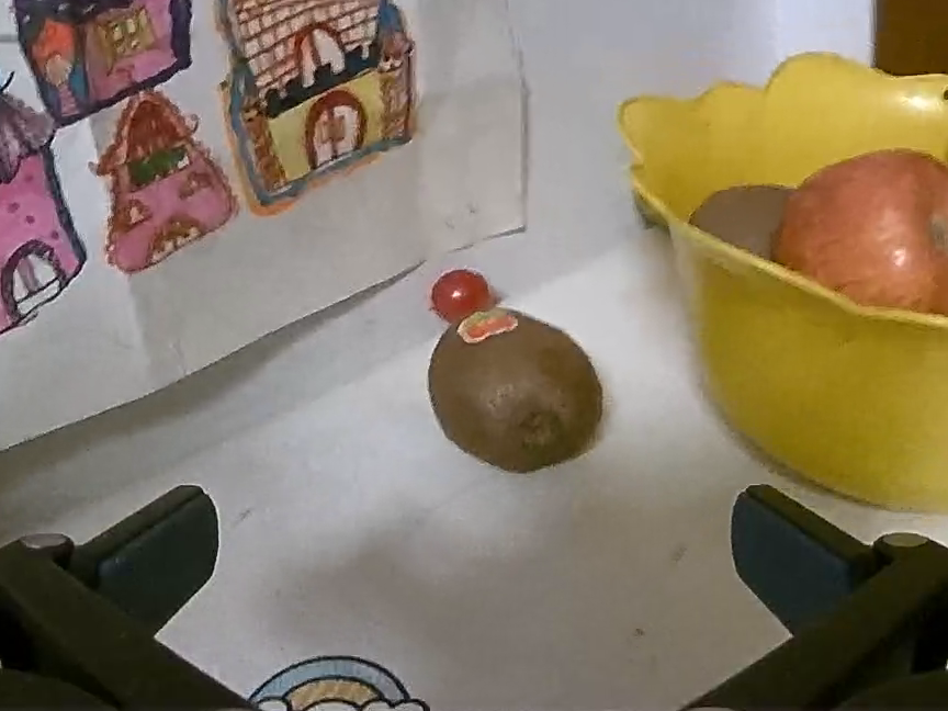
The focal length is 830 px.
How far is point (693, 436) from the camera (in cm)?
29.0
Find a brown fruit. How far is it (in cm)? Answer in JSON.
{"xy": [517, 394], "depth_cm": 25.6}
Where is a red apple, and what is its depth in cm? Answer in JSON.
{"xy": [882, 226], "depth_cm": 20.3}
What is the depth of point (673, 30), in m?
0.422
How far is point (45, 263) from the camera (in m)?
0.251
